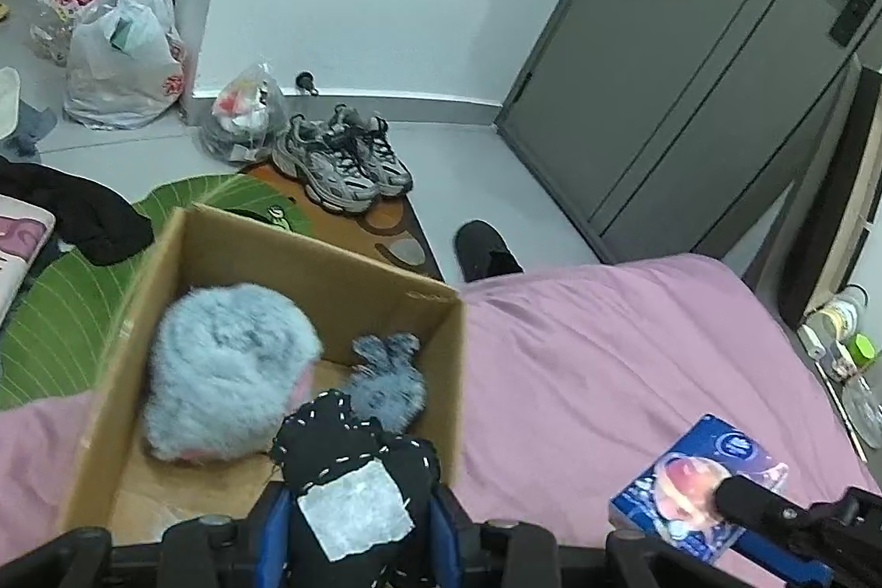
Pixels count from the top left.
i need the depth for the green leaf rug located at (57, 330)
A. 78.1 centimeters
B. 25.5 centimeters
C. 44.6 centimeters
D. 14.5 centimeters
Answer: A
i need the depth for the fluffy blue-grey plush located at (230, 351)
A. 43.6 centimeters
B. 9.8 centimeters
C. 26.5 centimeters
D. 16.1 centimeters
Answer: C
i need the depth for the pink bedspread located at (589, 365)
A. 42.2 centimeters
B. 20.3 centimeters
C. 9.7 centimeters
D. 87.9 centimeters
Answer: A
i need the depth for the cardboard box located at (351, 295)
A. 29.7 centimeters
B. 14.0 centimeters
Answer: A
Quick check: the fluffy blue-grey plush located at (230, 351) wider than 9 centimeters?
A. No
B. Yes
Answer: A
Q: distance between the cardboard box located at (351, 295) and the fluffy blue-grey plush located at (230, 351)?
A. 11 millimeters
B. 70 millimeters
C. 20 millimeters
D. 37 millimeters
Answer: B
